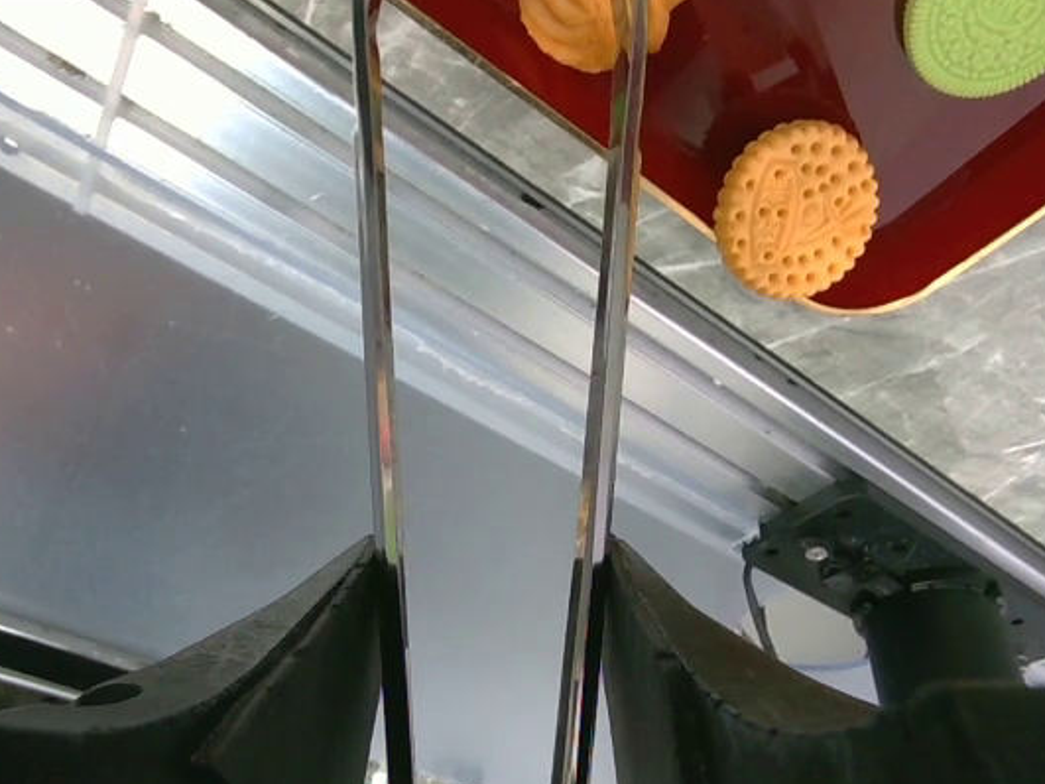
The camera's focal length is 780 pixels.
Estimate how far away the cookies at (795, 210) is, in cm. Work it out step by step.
Actual size ≈ 4.8 cm
Edge pixels: (783, 300), (809, 120)
Size in the image = √((809 − 783)² + (300 − 120)²) = 182 px
Depth = focal length × actual size ÷ size in the image = 780 × 4.8 ÷ 182 = 20.6 cm
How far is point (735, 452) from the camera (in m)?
0.33
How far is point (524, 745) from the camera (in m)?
0.60
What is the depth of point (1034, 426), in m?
0.30
